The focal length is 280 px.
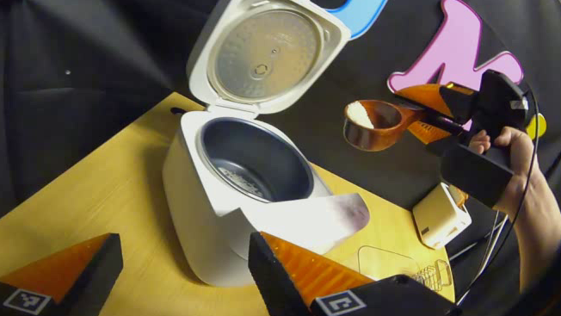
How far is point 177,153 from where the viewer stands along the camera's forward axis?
1.273 feet

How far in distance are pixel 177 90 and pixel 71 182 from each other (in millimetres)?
490

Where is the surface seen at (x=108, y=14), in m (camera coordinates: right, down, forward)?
(-0.392, -0.394, 0.480)

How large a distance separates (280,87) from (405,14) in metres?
0.339

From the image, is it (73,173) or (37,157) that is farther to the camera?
(37,157)

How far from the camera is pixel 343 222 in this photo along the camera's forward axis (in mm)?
342

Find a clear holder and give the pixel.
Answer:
(412,268)

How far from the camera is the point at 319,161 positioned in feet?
2.641

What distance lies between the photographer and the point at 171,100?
0.723 meters

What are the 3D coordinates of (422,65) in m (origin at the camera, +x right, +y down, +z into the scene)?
(0.348, -0.215, 0.552)

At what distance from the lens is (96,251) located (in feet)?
0.358

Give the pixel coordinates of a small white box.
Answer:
(440,214)

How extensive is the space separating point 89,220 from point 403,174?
0.823 m

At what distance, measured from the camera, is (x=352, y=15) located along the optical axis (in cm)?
49.3

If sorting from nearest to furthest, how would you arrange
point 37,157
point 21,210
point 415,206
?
point 21,210
point 37,157
point 415,206

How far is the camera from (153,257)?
34.0 centimetres

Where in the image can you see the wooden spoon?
[378, 124]

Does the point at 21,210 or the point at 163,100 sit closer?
the point at 21,210

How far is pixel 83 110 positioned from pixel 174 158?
0.483 metres

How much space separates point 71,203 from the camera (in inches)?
12.35

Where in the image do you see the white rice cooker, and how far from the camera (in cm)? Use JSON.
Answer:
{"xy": [206, 221], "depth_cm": 30.8}
